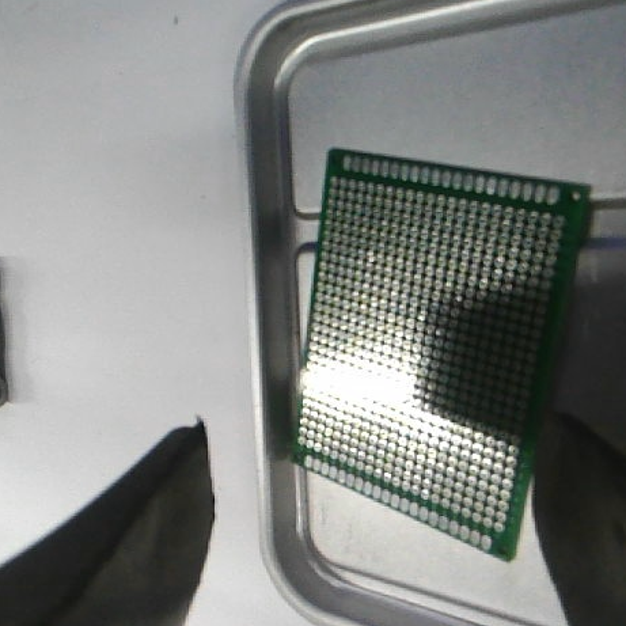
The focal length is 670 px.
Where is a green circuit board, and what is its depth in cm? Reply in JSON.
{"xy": [446, 265], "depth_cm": 14.3}
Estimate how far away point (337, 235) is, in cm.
15.7
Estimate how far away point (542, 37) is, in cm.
12.8
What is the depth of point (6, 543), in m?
0.261
